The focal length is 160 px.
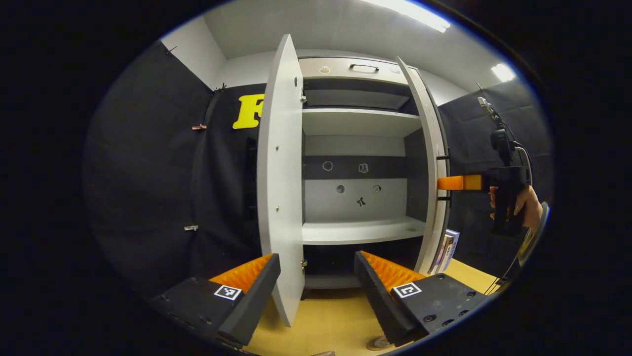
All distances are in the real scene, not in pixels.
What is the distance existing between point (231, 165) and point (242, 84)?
806 mm

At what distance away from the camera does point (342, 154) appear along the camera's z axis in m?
0.725

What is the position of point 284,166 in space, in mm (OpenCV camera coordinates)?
(-53, -26, 269)

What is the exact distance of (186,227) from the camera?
0.672 m

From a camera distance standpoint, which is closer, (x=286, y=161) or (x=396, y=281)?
(x=396, y=281)

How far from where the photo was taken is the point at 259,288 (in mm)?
81

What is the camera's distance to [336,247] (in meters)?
0.697

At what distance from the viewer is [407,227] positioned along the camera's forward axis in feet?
1.618

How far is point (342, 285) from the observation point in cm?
42.3

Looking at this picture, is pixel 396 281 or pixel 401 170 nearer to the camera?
pixel 396 281

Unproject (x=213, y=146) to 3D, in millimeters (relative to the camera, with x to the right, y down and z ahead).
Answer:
(-659, -250, 856)

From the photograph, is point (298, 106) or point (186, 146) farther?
point (186, 146)

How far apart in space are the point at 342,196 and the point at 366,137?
34.3 centimetres

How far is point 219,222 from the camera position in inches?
31.80

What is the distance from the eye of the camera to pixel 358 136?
72.4 cm

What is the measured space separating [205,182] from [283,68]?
906 mm

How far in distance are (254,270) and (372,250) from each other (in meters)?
0.724
